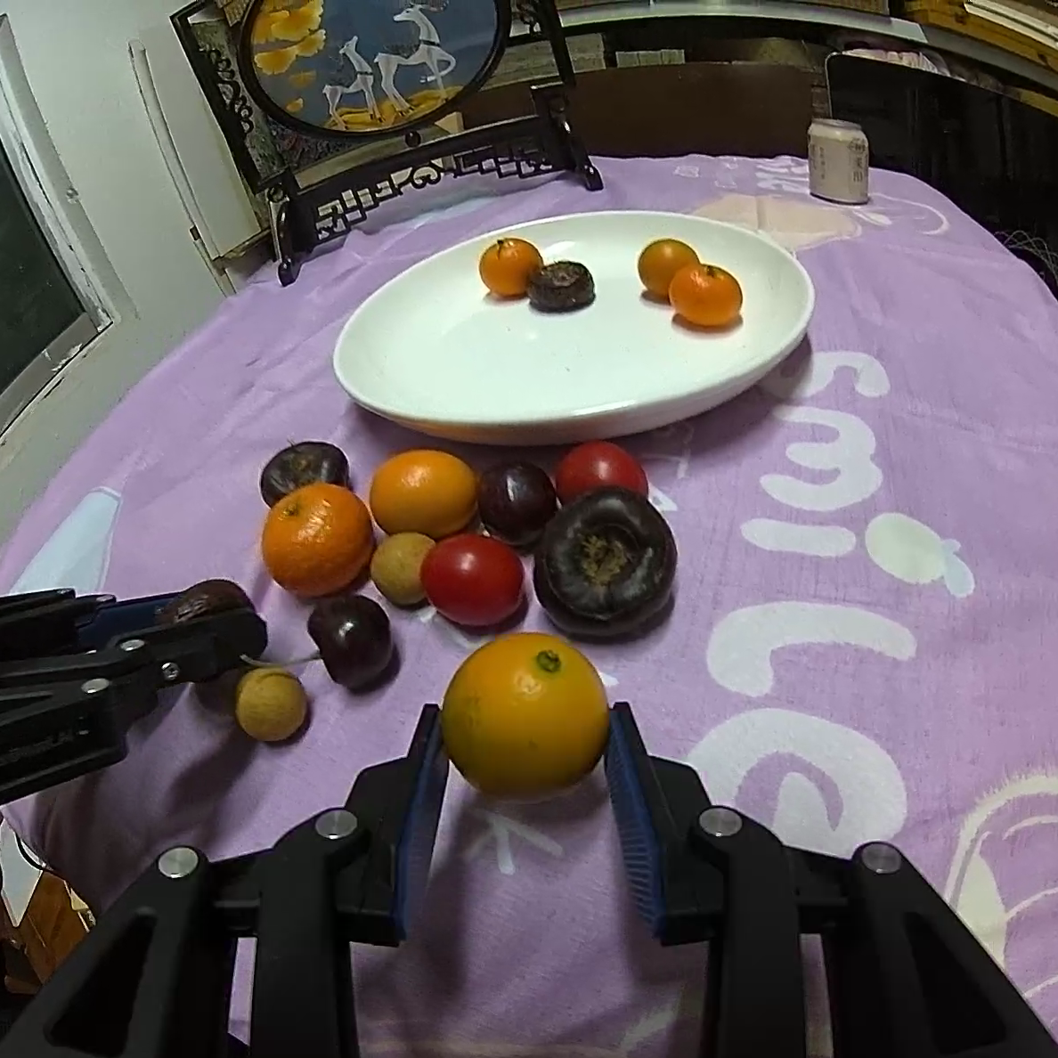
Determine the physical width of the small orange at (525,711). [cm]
Approx. 3.3 cm.
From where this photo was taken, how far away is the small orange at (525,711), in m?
Approx. 0.099 m.
